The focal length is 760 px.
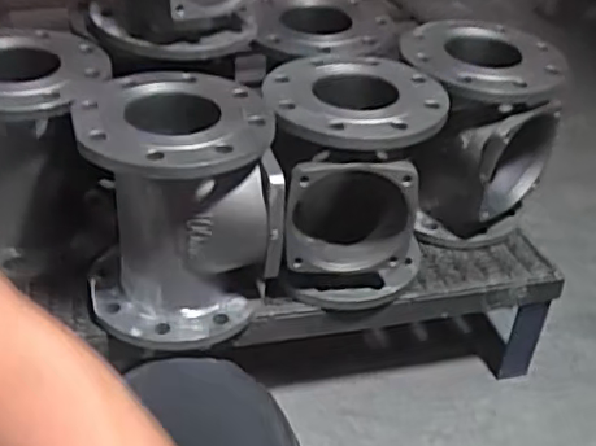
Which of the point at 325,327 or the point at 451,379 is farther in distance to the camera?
the point at 451,379

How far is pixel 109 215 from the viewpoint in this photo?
1038mm

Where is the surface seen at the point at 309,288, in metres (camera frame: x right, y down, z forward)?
(0.014, 0.081, 0.943)

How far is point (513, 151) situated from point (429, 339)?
14.55 inches

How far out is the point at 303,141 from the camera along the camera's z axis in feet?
2.685

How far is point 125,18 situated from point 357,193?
39.9 cm

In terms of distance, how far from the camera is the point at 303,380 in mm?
1124

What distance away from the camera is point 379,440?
41.12 inches

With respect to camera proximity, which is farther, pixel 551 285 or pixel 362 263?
pixel 551 285

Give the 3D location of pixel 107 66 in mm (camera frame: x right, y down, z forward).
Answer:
(-220, -181, 877)

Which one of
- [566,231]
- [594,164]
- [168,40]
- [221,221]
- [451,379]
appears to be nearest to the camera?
[221,221]

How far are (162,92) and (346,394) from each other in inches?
20.44

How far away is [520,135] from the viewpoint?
98.0 centimetres

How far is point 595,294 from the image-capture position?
4.308ft

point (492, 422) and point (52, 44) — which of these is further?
point (492, 422)

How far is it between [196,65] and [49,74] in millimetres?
167

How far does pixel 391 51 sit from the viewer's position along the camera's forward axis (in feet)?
3.195

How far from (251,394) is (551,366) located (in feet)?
2.700

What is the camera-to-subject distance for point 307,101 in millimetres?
838

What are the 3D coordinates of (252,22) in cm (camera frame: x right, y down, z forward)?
(-5.9, -25.9, 98.3)

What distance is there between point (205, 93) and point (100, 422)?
0.560 metres

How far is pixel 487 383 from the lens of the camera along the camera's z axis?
3.714 ft

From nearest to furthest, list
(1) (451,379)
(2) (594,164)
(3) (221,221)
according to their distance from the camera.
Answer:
(3) (221,221) < (1) (451,379) < (2) (594,164)
